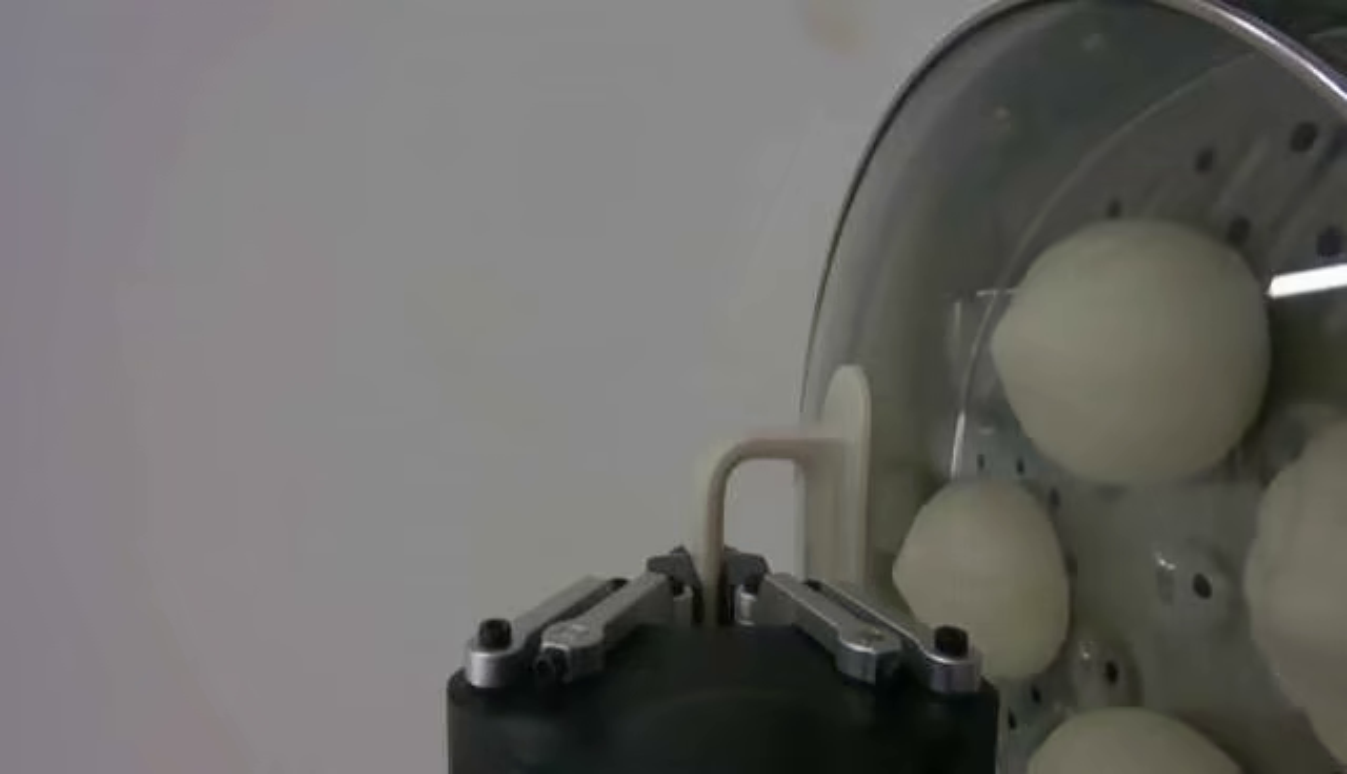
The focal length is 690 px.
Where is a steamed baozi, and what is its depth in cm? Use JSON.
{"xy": [1133, 348], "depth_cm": 18.3}
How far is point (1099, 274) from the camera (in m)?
0.193
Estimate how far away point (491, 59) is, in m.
0.487
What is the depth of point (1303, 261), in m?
0.175
